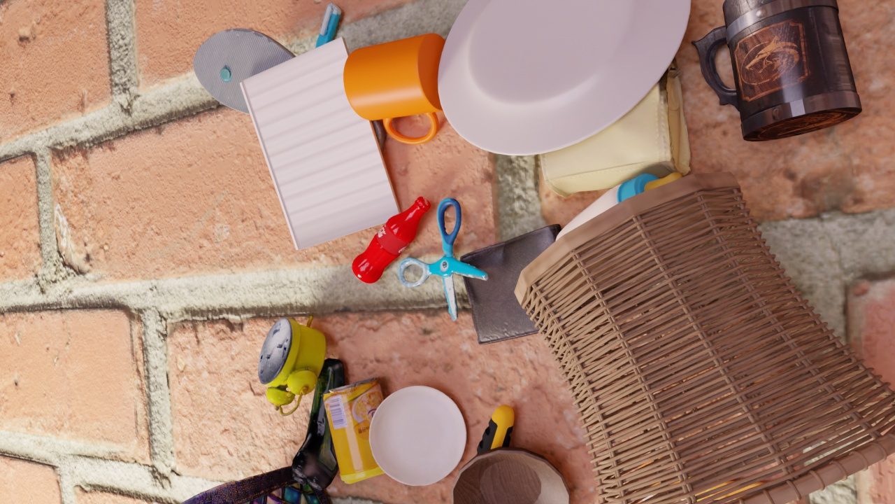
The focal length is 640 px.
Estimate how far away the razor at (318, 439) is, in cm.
76.4
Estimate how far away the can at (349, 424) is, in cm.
72.9
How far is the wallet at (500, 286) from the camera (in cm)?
64.3
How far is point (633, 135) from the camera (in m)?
0.523
